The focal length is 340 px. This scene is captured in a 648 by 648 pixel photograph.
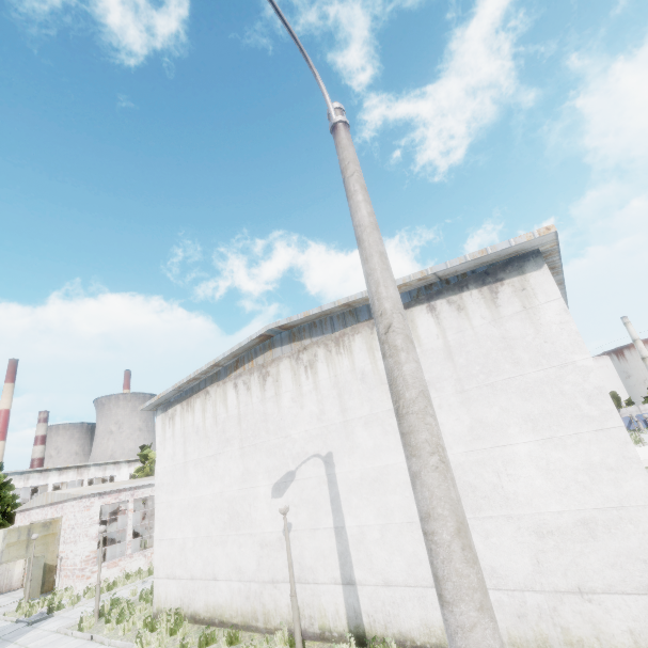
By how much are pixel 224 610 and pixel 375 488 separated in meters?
7.11

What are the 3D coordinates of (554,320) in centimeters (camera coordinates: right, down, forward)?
(506, -7, 739)

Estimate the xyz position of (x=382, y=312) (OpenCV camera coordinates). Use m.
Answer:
(0.63, -0.12, 3.62)

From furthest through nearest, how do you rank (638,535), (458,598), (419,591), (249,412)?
(249,412), (419,591), (638,535), (458,598)

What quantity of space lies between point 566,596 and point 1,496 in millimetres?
41206

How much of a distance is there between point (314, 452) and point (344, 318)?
13.7ft

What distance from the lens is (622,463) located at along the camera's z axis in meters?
6.30

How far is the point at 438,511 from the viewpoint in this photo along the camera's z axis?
9.43 feet

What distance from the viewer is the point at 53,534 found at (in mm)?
21966

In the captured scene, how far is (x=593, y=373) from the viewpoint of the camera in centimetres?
682

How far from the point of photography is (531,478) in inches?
279

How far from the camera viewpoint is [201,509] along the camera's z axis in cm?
1295

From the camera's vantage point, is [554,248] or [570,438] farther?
[554,248]

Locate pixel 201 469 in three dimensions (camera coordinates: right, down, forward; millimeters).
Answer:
(-4758, 5645, 13421)

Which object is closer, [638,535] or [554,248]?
[638,535]

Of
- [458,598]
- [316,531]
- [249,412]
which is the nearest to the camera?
[458,598]

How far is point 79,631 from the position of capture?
1327cm

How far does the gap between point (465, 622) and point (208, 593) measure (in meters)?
12.6

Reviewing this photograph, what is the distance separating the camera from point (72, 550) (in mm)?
20760

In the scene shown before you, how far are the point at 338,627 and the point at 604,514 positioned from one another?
6966 millimetres

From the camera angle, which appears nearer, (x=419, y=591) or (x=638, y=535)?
(x=638, y=535)

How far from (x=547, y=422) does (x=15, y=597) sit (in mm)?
31695

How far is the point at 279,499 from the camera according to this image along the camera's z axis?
10.9 m
